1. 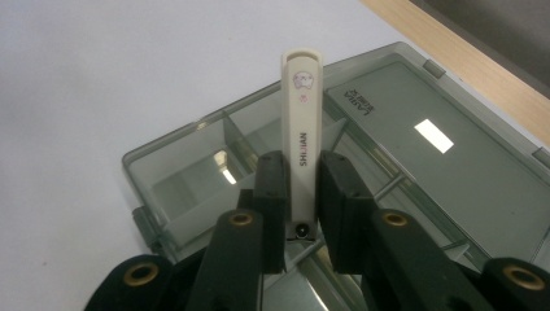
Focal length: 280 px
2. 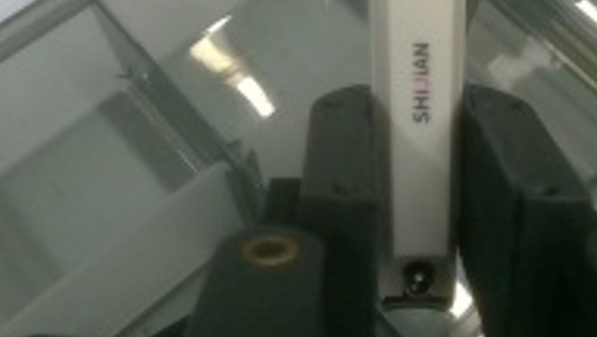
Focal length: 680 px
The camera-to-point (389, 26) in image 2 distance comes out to 0.085m.
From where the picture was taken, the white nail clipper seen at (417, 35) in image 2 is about 0.085m away.
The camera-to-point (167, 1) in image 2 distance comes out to 0.150m.
